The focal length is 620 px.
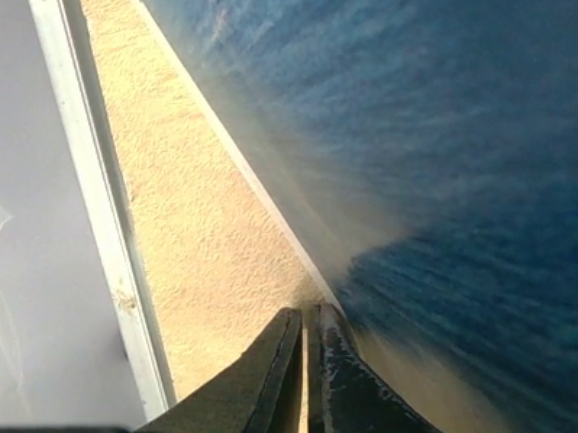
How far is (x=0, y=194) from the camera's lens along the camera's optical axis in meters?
0.19

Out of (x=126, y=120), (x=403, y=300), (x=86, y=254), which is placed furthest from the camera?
(x=86, y=254)

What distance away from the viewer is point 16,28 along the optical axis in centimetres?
19.0

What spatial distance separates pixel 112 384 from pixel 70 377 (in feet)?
0.08

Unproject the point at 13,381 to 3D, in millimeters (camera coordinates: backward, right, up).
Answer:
(-203, -86, -52)

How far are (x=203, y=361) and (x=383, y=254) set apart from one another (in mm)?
78

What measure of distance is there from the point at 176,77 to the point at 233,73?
1.9cm

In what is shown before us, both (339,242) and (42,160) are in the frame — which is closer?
(339,242)

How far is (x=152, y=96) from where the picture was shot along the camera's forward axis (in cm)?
14.3

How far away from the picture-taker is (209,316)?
16.4cm

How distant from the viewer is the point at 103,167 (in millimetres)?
188

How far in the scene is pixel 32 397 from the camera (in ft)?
0.69

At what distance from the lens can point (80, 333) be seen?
0.23 m

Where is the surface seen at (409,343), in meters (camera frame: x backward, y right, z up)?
(-0.118, 0.023, -0.024)

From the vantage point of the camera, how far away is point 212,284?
160 mm

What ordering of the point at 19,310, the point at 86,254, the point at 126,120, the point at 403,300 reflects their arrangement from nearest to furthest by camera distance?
the point at 403,300 → the point at 126,120 → the point at 19,310 → the point at 86,254

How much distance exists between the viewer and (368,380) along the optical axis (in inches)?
3.74

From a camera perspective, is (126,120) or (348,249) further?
(126,120)

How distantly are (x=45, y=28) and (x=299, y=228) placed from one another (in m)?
0.09

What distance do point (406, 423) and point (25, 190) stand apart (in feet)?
0.51

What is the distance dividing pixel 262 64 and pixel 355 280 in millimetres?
46

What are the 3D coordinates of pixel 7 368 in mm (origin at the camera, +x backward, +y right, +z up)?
(-200, -86, -47)

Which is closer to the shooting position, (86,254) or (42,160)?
(42,160)
